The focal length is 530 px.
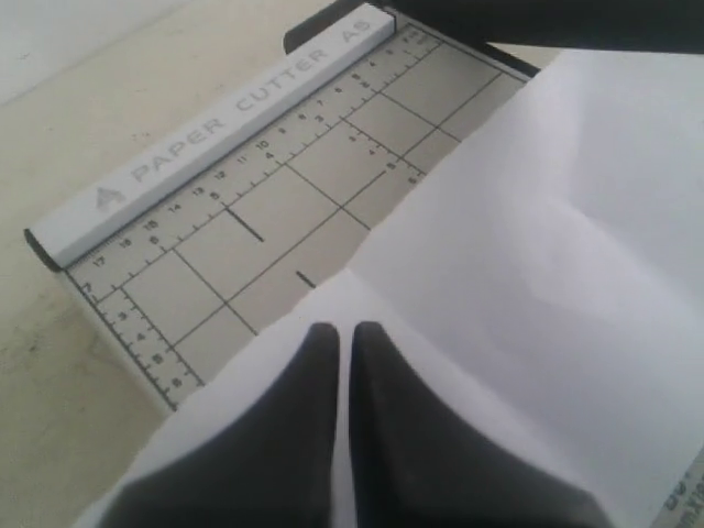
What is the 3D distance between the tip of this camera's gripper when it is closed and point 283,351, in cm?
3.7

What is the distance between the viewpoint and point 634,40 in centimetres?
17.5

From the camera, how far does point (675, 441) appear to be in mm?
133

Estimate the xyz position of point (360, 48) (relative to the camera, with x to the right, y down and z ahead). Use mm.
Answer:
(7, -80, 222)

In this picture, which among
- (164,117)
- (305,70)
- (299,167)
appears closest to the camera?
(299,167)

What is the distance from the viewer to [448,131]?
0.197 m

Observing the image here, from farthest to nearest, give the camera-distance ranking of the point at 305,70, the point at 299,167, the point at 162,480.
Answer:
the point at 305,70
the point at 299,167
the point at 162,480

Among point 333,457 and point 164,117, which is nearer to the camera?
point 333,457

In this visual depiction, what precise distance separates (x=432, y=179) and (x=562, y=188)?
0.042 metres

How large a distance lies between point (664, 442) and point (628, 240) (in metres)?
0.060

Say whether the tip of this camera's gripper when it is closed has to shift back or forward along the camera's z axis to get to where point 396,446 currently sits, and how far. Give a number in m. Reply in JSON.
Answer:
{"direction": "back", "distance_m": 0.053}

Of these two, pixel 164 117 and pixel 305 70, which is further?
pixel 164 117

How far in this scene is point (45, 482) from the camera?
0.576ft

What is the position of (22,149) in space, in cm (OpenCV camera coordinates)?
(-16.0, -4.6, 26.6)

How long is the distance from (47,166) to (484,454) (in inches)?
10.11

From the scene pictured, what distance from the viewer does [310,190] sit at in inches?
7.40

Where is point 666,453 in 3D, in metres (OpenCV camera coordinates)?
(0.079, 0.052, 0.131)

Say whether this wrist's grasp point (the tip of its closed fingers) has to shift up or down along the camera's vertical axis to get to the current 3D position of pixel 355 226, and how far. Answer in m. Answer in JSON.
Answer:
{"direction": "up", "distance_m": 0.033}

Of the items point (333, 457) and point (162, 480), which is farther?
point (333, 457)

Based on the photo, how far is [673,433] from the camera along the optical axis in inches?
5.26

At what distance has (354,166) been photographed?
0.632 ft

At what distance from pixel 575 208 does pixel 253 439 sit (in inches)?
5.47

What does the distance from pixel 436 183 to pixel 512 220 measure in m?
0.029

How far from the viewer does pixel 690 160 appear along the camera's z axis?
0.579ft

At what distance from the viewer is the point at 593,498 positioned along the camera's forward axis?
127 millimetres

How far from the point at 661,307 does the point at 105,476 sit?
0.589ft

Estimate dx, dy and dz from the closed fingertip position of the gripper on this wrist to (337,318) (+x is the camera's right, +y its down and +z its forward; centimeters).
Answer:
(-0.2, -0.5, 3.6)
